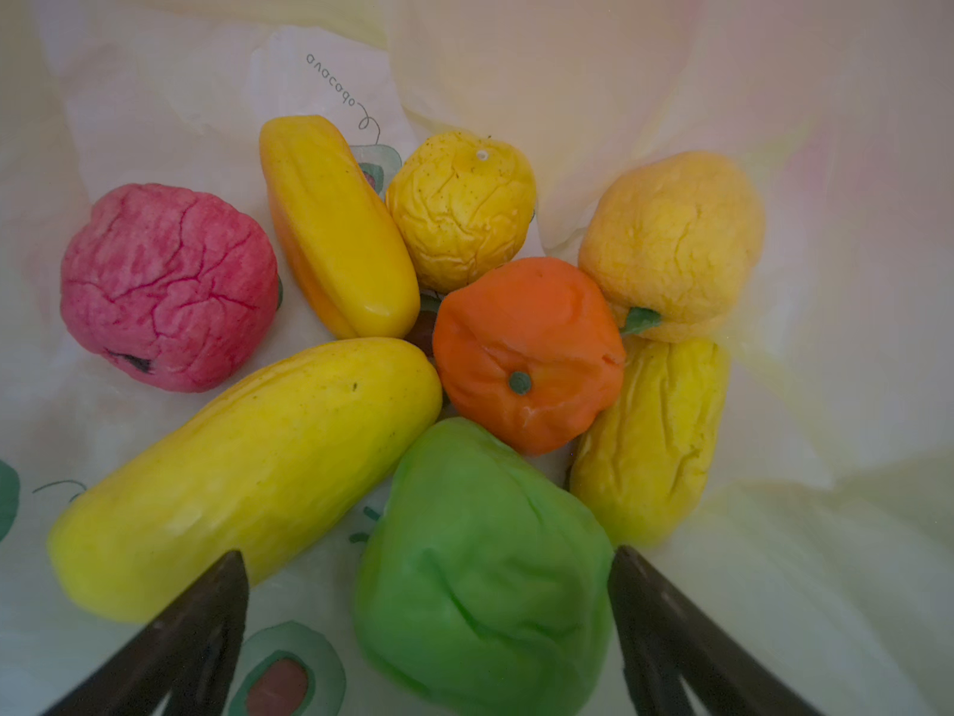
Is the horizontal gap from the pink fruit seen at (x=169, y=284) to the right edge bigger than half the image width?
yes
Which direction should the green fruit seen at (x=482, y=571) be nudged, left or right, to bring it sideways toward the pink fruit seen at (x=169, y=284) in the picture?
left
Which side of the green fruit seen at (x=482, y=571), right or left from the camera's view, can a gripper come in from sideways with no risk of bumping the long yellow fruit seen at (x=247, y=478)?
right
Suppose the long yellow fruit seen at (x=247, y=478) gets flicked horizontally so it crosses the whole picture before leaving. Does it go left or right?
right
